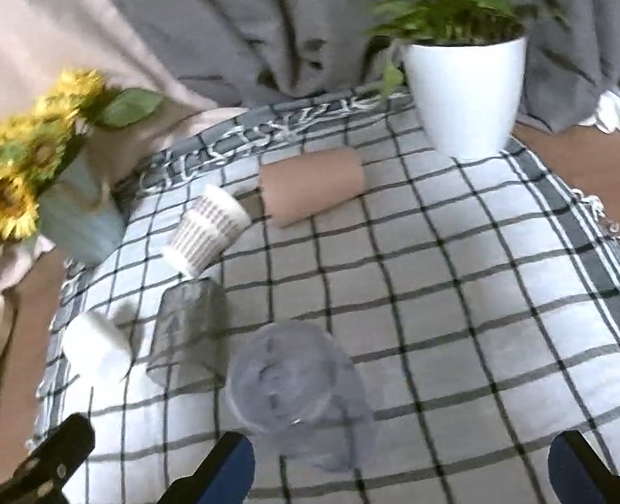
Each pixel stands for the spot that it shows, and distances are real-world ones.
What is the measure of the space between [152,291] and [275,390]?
0.337 m

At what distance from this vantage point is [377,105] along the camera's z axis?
1.891 feet

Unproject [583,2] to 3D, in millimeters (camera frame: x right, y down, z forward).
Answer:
(274, -303, 311)

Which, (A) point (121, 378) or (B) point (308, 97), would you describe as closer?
(A) point (121, 378)

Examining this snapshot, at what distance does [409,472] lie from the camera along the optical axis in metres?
0.246

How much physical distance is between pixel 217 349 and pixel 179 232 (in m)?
0.144

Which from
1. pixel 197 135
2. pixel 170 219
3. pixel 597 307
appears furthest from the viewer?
pixel 197 135

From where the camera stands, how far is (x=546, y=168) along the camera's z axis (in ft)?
1.290

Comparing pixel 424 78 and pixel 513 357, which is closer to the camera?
pixel 513 357

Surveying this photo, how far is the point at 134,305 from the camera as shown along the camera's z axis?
47.1 cm

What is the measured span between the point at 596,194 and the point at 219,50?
513 mm

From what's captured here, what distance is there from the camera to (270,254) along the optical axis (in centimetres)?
44.2

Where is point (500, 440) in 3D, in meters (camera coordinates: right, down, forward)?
(0.132, 0.131, 0.238)

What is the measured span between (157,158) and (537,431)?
63.9 cm

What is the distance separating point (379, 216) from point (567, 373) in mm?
251

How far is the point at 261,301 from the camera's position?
0.401 m

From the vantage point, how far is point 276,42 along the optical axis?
0.519 metres

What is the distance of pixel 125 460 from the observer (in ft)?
1.087

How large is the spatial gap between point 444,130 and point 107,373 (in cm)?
45.9

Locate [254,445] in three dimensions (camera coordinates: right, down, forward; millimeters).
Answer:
(-51, 153, 300)

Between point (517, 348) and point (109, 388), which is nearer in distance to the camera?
point (517, 348)

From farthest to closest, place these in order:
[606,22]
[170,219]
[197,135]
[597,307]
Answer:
[197,135], [170,219], [606,22], [597,307]

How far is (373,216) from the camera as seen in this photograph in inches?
17.02
